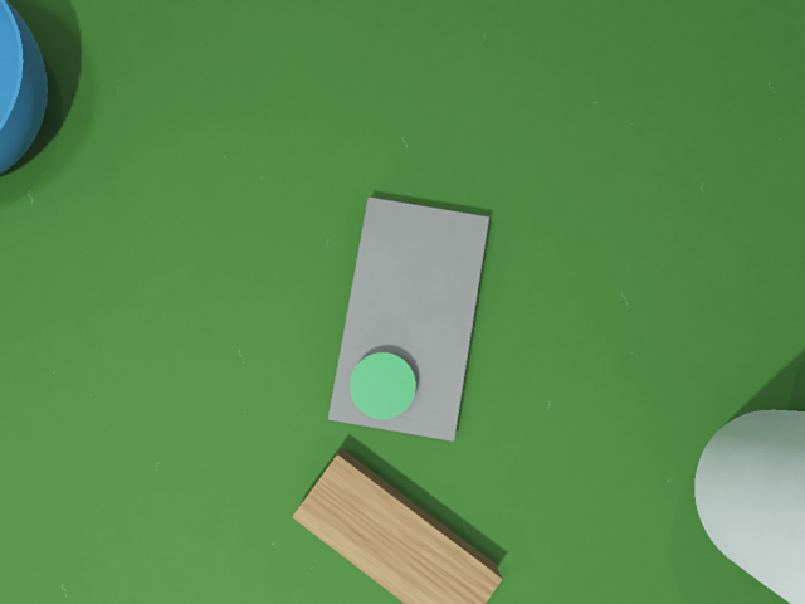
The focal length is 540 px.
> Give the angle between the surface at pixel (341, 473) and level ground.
0°
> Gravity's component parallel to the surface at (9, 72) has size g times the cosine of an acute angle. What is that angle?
89°
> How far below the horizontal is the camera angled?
84°
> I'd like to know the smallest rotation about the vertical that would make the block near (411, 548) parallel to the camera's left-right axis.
36°
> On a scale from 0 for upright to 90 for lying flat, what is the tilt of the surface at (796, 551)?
2°
